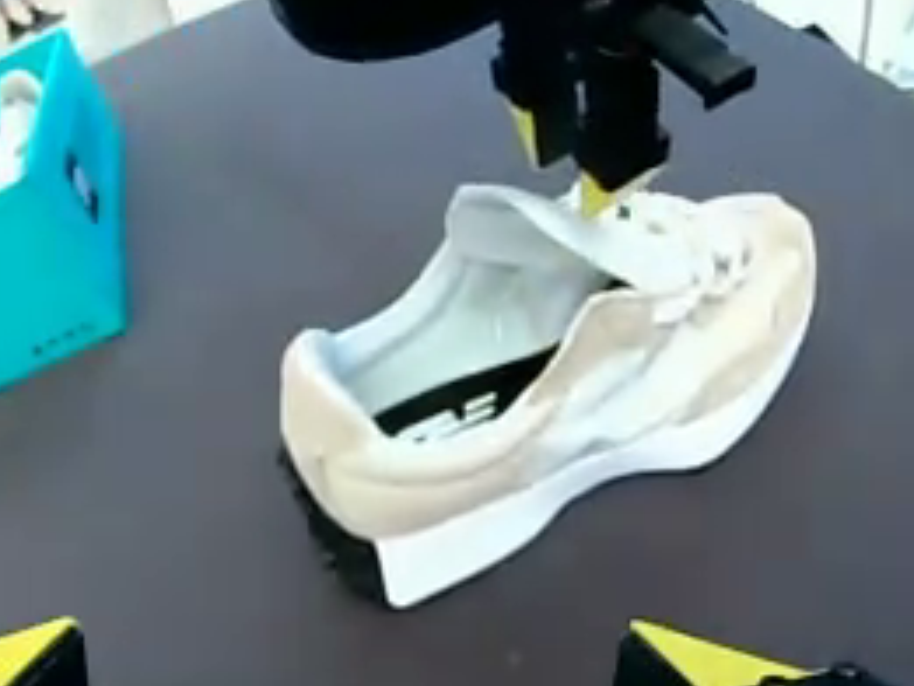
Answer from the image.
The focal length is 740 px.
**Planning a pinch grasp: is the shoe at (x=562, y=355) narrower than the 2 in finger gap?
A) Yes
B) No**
B)

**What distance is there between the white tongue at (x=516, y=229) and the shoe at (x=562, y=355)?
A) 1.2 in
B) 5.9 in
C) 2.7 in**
C)

